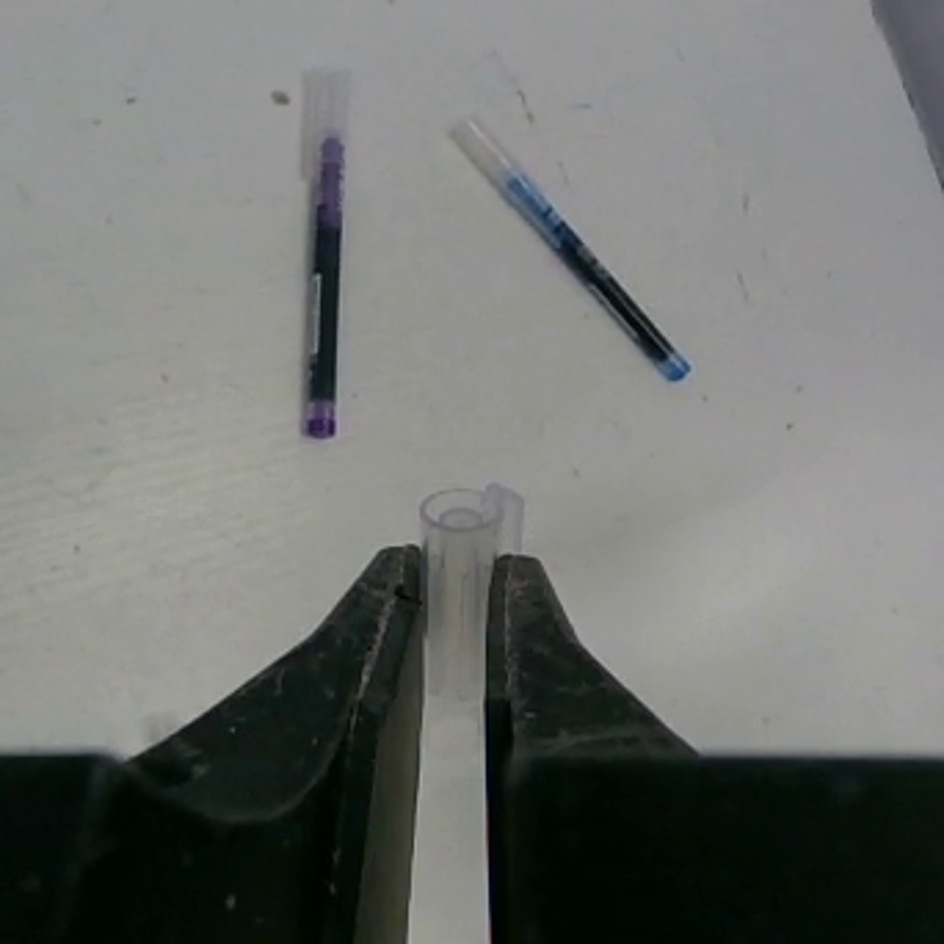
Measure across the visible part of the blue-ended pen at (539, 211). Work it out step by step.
Actual size ~ 14.3 cm
Edges: (457, 121), (687, 375)
Size in pixels = sqrt((687 - 457)**2 + (375 - 121)**2) = 343 px
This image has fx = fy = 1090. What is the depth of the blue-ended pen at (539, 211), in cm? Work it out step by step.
Depth = focal length * actual size / size in pixels = 1090 * 14.3 / 343 = 45.4 cm
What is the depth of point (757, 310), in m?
0.509
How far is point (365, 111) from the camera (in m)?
0.417
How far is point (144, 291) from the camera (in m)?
0.356
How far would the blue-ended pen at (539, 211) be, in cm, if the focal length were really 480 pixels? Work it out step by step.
Depth = focal length * actual size / size in pixels = 480 * 14.3 / 343 = 20.0 cm
